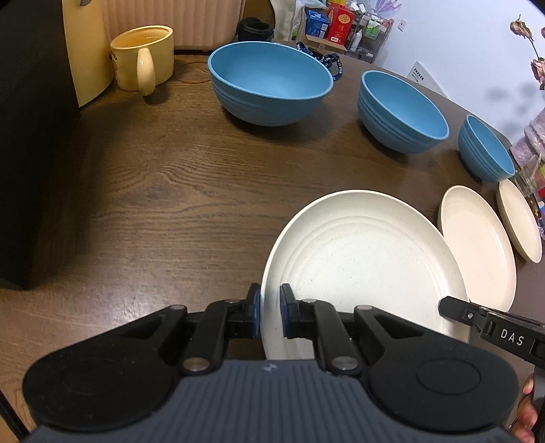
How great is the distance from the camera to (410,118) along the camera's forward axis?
34.8 cm

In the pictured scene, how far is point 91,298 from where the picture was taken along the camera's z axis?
0.176 m

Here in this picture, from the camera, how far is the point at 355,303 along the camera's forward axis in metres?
0.178

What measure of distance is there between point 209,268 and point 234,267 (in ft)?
0.071

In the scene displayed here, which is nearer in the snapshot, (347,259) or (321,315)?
(321,315)

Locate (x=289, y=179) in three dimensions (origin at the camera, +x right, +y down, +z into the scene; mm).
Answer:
(19, -52, 273)

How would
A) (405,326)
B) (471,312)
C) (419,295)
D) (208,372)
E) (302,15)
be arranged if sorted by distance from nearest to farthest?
1. (208,372)
2. (405,326)
3. (471,312)
4. (419,295)
5. (302,15)

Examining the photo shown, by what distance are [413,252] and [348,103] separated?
0.286 metres

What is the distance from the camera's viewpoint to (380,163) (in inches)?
12.52

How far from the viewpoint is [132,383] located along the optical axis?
0.044 m

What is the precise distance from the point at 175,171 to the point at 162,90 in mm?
162

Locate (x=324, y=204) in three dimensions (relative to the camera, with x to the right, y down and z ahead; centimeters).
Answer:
(3.9, -1.6, 18.5)

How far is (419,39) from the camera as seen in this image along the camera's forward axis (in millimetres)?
1082

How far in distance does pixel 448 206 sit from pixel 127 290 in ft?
1.306

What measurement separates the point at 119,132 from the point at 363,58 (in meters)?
2.130

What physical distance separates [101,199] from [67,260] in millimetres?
73

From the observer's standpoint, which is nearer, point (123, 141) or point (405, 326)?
point (405, 326)

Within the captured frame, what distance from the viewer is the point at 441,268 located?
198 mm

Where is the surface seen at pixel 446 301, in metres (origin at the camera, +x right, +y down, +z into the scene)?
(0.152, 0.064, 0.176)

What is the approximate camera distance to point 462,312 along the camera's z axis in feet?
0.513

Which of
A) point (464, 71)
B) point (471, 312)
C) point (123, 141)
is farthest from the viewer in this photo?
point (464, 71)

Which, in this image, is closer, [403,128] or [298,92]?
[403,128]

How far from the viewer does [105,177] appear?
23.1 cm
